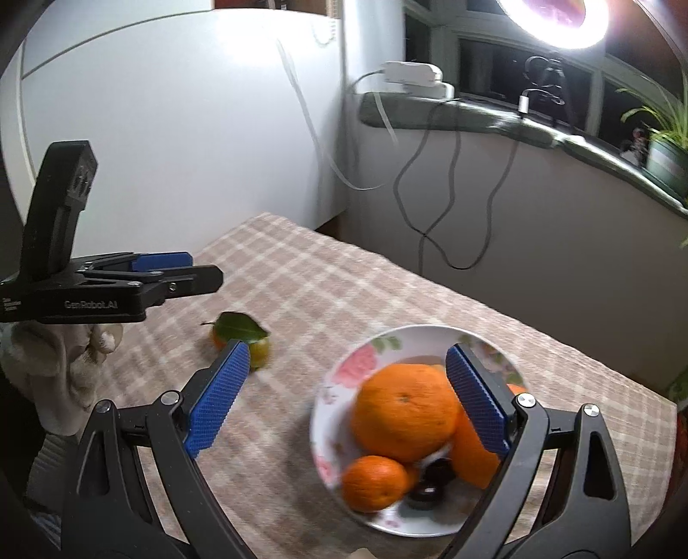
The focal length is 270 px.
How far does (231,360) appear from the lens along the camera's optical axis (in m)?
0.094

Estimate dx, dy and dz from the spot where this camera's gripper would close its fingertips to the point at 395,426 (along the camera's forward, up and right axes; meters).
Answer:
(0.007, -0.055, 0.029)

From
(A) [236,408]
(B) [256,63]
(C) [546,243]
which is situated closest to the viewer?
(A) [236,408]

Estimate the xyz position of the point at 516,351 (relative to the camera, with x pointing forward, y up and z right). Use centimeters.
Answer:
(23.0, -8.4, 18.0)

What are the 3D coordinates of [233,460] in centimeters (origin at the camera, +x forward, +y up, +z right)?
(16.1, -15.3, -9.1)

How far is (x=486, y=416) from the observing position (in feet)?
0.229

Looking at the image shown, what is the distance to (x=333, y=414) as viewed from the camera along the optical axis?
17.5 cm

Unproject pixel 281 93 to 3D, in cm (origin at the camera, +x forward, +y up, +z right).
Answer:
(40.3, 33.2, -12.0)

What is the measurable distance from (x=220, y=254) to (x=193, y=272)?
246 mm

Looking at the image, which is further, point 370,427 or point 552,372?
point 552,372

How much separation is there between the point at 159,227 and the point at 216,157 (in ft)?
0.473

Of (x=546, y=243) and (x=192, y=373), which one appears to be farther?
(x=546, y=243)

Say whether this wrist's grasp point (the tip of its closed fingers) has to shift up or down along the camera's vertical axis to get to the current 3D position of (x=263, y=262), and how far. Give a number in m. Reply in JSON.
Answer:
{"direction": "up", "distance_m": 0.049}

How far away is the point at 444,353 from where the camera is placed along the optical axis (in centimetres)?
21.6

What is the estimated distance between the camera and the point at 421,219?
56.9 cm

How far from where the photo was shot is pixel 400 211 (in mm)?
598

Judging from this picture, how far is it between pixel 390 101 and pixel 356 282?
16.06 inches

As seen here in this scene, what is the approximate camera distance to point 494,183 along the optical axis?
425 mm

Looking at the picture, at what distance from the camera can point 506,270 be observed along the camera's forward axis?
1.680 ft

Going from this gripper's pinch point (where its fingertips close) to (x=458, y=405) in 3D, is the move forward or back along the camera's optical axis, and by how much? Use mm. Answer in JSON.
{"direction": "forward", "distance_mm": 20}

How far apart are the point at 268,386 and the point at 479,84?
4.377 ft

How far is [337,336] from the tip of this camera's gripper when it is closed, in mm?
137

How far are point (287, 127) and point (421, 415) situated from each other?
50.8 cm

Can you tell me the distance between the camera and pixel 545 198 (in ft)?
1.229

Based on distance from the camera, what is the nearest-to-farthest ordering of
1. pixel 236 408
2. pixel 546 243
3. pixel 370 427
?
1. pixel 370 427
2. pixel 236 408
3. pixel 546 243

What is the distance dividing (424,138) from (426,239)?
231 mm

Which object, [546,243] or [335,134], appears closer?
[546,243]
